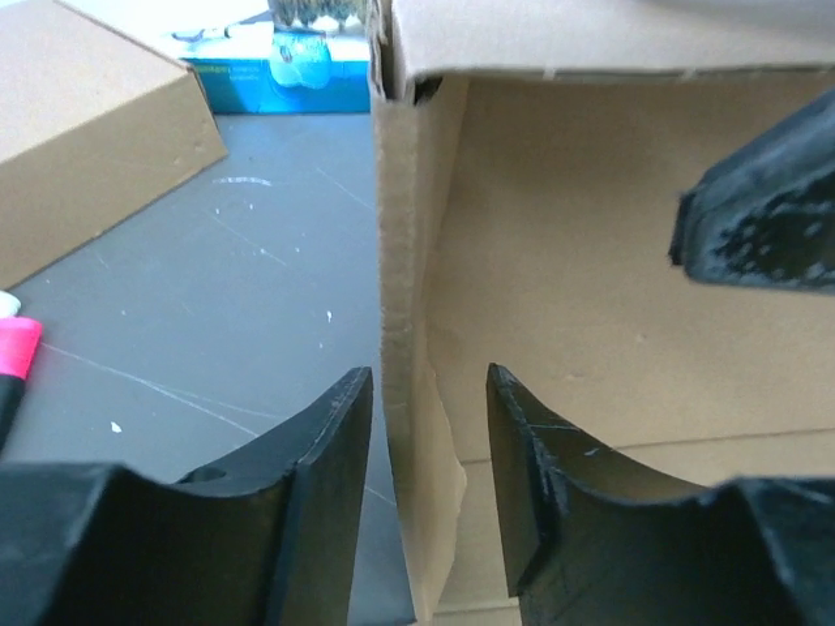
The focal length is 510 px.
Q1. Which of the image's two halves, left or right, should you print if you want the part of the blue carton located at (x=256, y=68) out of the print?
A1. Right

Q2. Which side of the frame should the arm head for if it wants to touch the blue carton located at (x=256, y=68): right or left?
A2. Left

